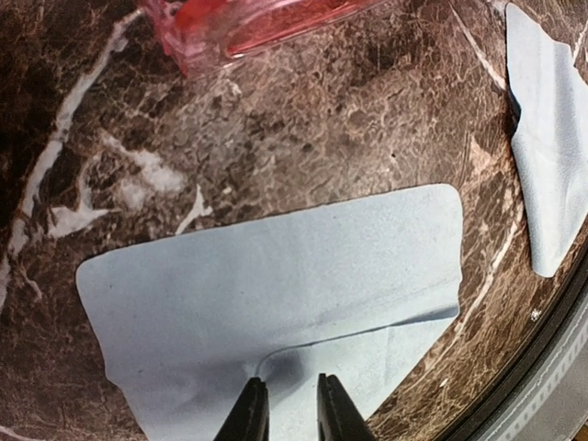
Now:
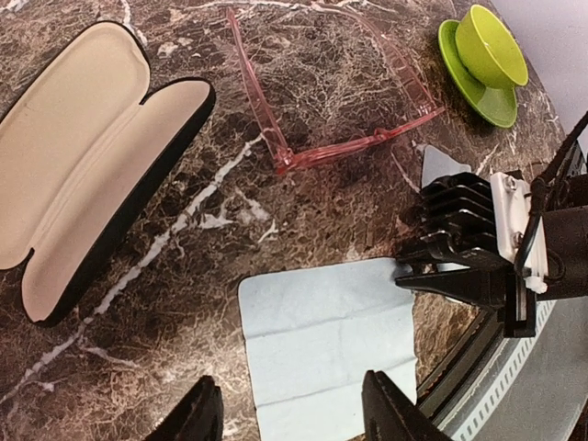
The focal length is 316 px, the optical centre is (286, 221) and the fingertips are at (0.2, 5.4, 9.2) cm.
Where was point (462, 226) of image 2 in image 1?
out of view
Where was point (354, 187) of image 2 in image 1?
[386, 81]
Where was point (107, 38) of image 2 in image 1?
out of view
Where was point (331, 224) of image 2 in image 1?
[339, 172]
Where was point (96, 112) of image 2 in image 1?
out of view
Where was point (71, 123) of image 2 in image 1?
out of view
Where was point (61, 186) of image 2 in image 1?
out of view
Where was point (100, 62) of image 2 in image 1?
out of view
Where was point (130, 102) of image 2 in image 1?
out of view
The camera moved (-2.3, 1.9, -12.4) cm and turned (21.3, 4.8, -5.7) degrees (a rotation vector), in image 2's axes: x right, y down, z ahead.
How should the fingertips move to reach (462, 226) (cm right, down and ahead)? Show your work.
Match in image 1: out of view, so can't triangulate
Estimated depth ≈ 17.6 cm
Right of the camera ≈ 11.0 cm
Down from the camera ≈ 0.3 cm
From the fingertips = (right, down, depth) - fingertips = (11.0, 0.3, 17.6) - (0.2, 5.4, 9.2) = (10.8, -5.1, 8.4) cm
Between the fingers? no
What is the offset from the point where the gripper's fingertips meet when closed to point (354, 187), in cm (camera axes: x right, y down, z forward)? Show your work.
Match in image 1: (386, 81)
Lens distortion: too large to triangulate
Estimated depth ≈ 22.9 cm
Right of the camera = (x - centre x) × depth / focal length = (354 - 286) × 22.9 / 316 = 4.9 cm
Down from the camera = (y - centre y) × depth / focal length = (187 - 221) × 22.9 / 316 = -2.5 cm
From the fingertips = (right, down, depth) - fingertips = (4.9, -2.5, 22.9) - (0.2, 5.4, 9.2) = (4.7, -7.9, 13.7) cm
Between the fingers? no
